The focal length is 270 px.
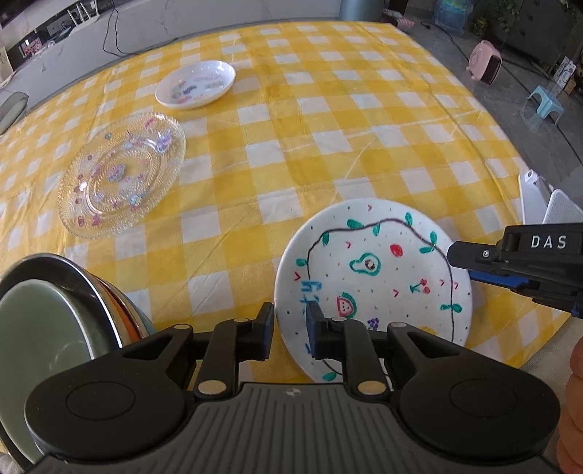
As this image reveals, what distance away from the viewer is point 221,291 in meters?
0.183

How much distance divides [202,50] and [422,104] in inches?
12.73

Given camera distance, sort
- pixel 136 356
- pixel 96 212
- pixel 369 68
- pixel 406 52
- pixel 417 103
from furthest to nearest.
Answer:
pixel 406 52 → pixel 369 68 → pixel 417 103 → pixel 96 212 → pixel 136 356

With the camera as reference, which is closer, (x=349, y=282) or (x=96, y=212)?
(x=349, y=282)

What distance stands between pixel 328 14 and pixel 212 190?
1.662 meters

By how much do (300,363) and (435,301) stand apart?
10.6 cm

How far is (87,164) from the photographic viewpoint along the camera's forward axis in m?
0.224

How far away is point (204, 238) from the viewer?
0.199 m

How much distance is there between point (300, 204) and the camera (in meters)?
0.212

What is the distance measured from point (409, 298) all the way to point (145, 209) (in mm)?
220

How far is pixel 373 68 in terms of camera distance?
30.1cm

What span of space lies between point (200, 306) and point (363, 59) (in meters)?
0.370

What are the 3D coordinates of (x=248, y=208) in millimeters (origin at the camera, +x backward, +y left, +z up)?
(-210, 34, 28)

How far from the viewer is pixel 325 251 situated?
18.8 cm

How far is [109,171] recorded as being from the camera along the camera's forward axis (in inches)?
8.73

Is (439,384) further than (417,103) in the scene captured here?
No

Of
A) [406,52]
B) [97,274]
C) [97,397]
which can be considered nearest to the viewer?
[97,397]

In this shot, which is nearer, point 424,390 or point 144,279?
point 424,390

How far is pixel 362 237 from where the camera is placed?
0.634 feet

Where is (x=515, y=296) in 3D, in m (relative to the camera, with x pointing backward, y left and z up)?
(-0.183, -0.204, -0.048)

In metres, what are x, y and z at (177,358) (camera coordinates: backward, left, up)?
(-0.074, 0.036, -0.036)

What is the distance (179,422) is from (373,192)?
21.2cm

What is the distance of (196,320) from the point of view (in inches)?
6.87
